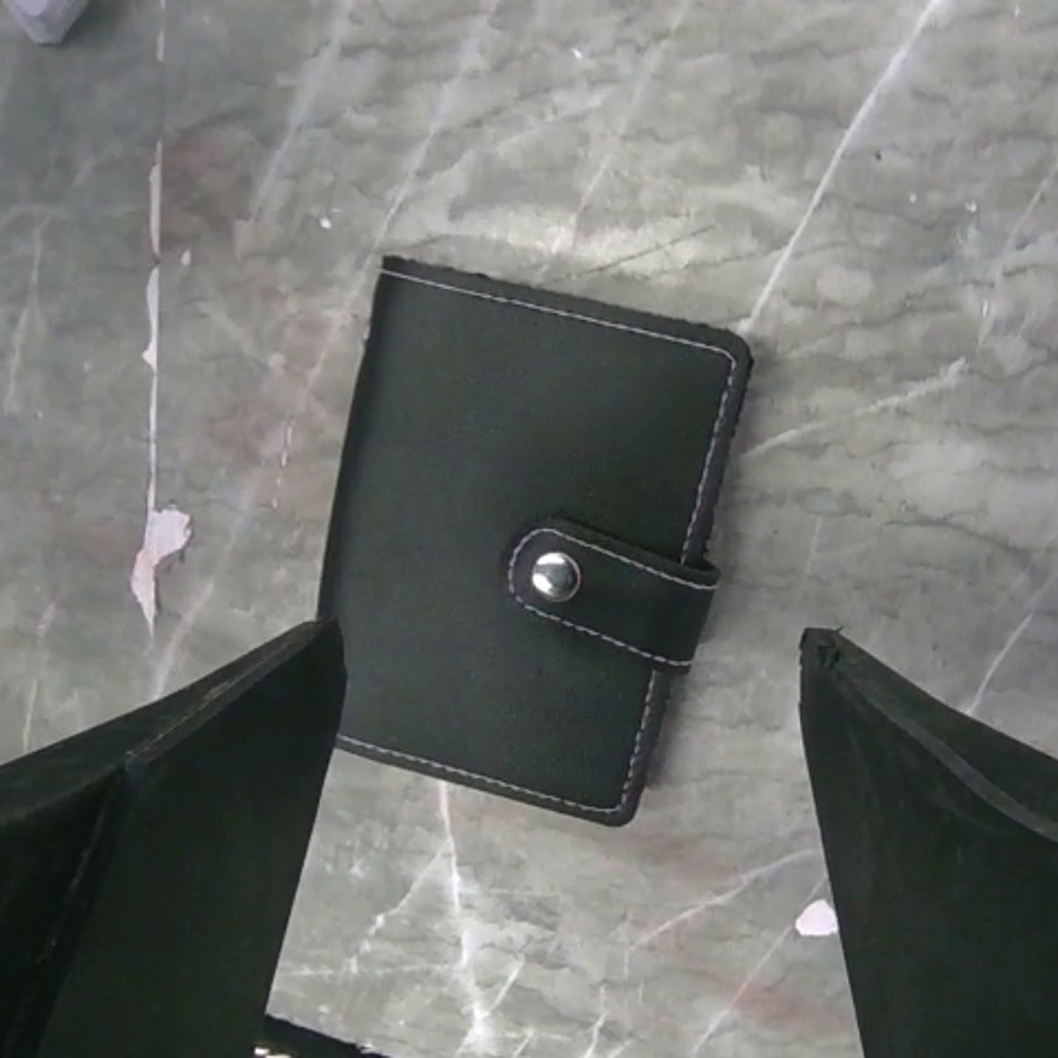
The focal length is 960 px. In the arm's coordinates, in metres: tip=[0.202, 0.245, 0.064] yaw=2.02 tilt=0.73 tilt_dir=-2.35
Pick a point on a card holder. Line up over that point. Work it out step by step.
Card holder: at (516, 594)
Spot straight below the gripper: (629, 586)
Offset right in the image ≈ -0.022 m
Offset up in the image ≈ -0.003 m
Image right, in the arm's axes = (cos(yaw), sin(yaw)) = (cos(2.02), sin(2.02)) = (-0.434, 0.901)
Image up, in the arm's axes = (-sin(yaw), cos(yaw)) = (-0.901, -0.434)
Move = offset right × image right + offset up × image up = -0.022 × (-0.434, 0.901) + (-0.003) × (-0.901, -0.434) = (0.012, -0.019) m
New position = tip + move = (0.202, 0.245) + (0.012, -0.019) = (0.214, 0.226) m
Distance to move = √(0.012² + (-0.019)²) = 0.022 m
Lined up already (within 0.02 m)? 0.022 ≥ 0.02, so no
